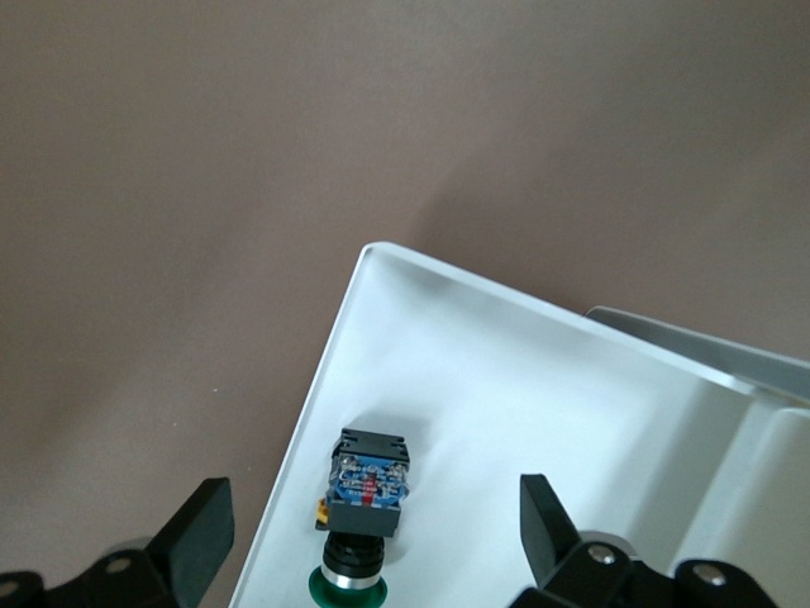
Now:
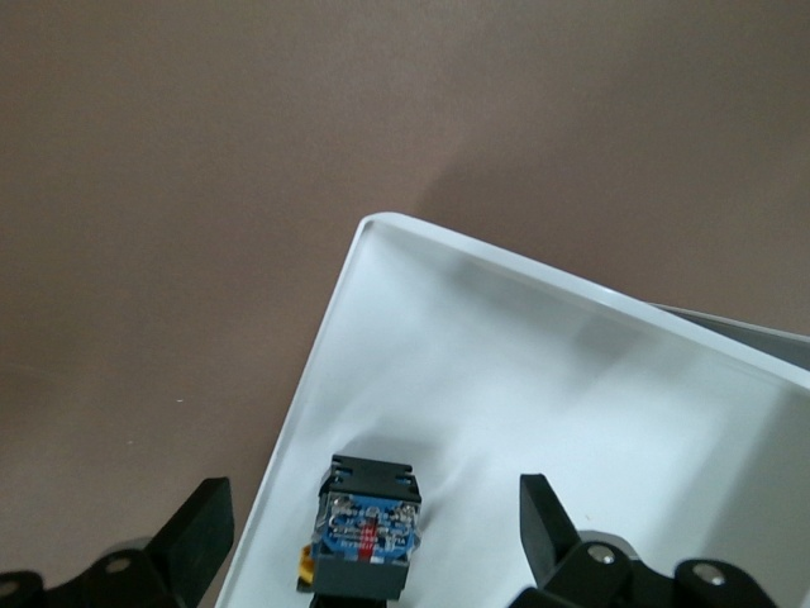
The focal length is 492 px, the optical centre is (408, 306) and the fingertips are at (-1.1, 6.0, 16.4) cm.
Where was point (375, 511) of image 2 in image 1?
[374, 468]
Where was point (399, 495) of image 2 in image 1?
[393, 456]
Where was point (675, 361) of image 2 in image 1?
[618, 359]
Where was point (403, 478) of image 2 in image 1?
[396, 445]
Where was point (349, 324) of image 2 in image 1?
[355, 330]
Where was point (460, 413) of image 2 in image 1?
[444, 396]
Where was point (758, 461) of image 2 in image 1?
[679, 432]
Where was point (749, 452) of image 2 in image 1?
[673, 426]
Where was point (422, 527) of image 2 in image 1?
[411, 481]
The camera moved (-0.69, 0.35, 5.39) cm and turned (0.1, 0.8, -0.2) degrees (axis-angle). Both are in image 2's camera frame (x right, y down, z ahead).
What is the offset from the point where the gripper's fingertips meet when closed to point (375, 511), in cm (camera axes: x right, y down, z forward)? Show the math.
Same point in image 1: (374, 468)
Lens distortion: small
Corrected for the turn = (374, 468) rotated by (-0.1, -0.8, 0.2) degrees = (367, 469)
Parallax in y = 469 - 511 = -42 px
Pixels from centre = 469 - 306 = 163 px
Depth = (focal length × move down - pixels from centre × move ahead) / parallax = (492 × 0.35 - 163 × 5.39) / (-42) = (172.2 - 878.57) / (-42) = -706.37 / (-42) = 16.8 cm
Right of the camera = (x - centre x) × depth / focal length = (375 - 408) × 16.8 / 492 = -1.1 cm
Down from the camera = (y - centre y) × depth / focal length = (511 - 306) × 16.8 / 492 = 7.0 cm
Offset = (right, down, depth) - fingertips = (-1.1, 7.0, 16.8) - (-1.1, 6.0, 16.4) = (0.0, 1.0, 0.4) cm
If I closed now, would that point be between the fingertips? maybe
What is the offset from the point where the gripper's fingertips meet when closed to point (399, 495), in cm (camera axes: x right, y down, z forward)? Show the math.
Same point in image 1: (393, 456)
Lens distortion: small
Corrected for the turn = (393, 456) rotated by (-0.1, -0.8, 0.2) degrees = (386, 457)
Parallax in y = 457 - 495 = -38 px
Pixels from centre = 457 - 306 = 151 px
Depth = (focal length × move down - pixels from centre × move ahead) / parallax = (492 × 0.35 - 151 × 5.39) / (-38) = (172.2 - 813.89) / (-38) = -641.69 / (-38) = 16.9 cm
Right of the camera = (x - centre x) × depth / focal length = (399 - 408) × 16.9 / 492 = -0.3 cm
Down from the camera = (y - centre y) × depth / focal length = (495 - 306) × 16.9 / 492 = 6.5 cm
Offset = (right, down, depth) - fingertips = (-0.3, 6.5, 16.9) - (-1.1, 6.0, 16.4) = (0.8, 0.5, 0.5) cm
If I closed now, would that point be between the fingertips? yes
